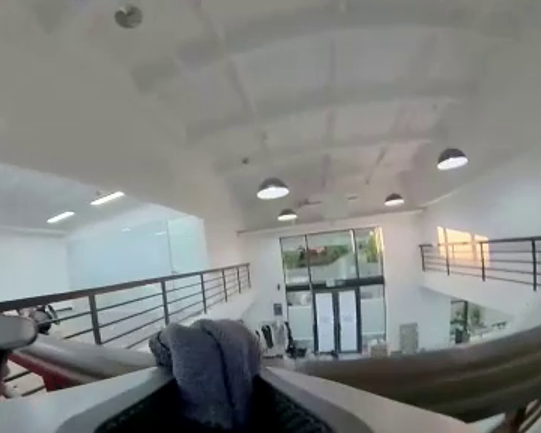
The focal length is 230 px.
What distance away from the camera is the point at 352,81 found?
11.112ft

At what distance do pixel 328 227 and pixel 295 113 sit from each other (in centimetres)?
466.6

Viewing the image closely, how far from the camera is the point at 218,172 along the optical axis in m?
5.386

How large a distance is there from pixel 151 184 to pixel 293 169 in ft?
12.402

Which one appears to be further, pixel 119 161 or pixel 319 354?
pixel 319 354

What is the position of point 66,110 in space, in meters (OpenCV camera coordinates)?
(-1.870, -1.149, 1.628)

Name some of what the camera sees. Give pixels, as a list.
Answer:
- cloth (208, 364)
- handrail (465, 370)

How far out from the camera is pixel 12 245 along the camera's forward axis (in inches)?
145.64

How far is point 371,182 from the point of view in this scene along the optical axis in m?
6.851

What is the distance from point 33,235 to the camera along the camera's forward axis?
4403 millimetres

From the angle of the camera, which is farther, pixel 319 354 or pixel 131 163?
pixel 319 354

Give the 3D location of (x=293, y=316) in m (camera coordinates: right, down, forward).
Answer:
(0.880, 3.337, 7.284)

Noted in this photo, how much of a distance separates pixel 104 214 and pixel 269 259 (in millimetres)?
5346

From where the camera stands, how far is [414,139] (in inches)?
181.23

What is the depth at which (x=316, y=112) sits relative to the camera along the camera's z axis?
3765mm

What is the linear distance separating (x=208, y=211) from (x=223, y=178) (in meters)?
1.176

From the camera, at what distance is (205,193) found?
4.864 m

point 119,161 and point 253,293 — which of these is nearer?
point 119,161
